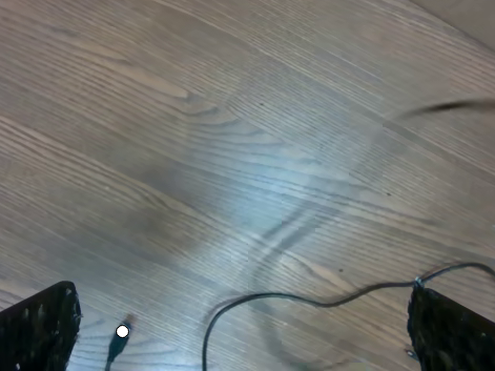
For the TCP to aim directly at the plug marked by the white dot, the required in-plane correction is 0.149 metres left and 0.261 metres down.
